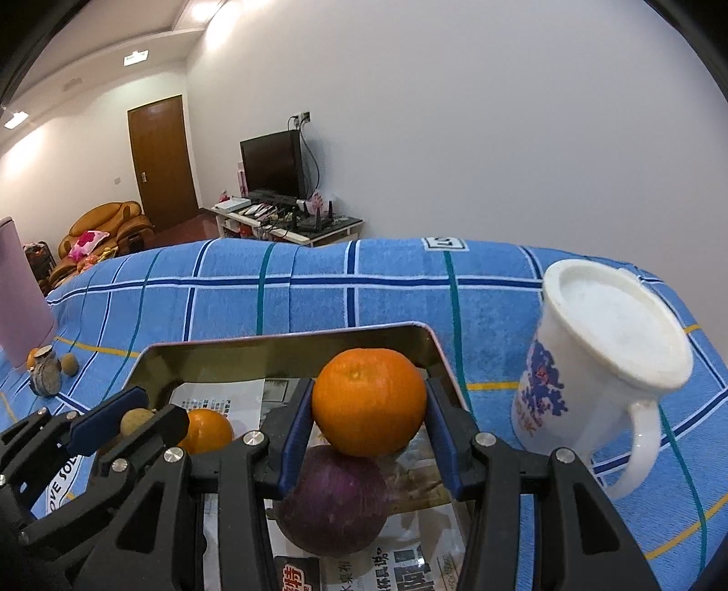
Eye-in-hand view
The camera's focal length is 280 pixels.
Check whether the distance from the camera to the orange at pixel <369, 400> exceeds 200 millimetres. Reply YES or NO. -> NO
Please compute the straight-line distance between the purple round fruit at pixel <335, 500> and the surface at <445, 528>. (Unit: millimeters) Leave out the unit. -> 66
Compute the depth of the purple round fruit at pixel <335, 500> in camera coordinates. (Unit: millimeters) Leave out the unit. -> 87
Tell me the distance from the viewpoint to the white mug at pixel <596, 373>. (Unit: millimeters) Leave out the unit. -> 81
How far is the orange at pixel <369, 400> located from the white mug at pixel <596, 373> (millimeters)? Leave out the unit. -> 91
What is the depth value of the surface at <472, 177> (millimeters)? Leave out the unit. -> 954
Please verify whether the lens is less than 100 millimetres from the surface at <267, 288>. Reply YES or NO. -> NO
How far back from the lens is the surface at <451, 172> (millimeters)? Leave out the unit. -> 1009
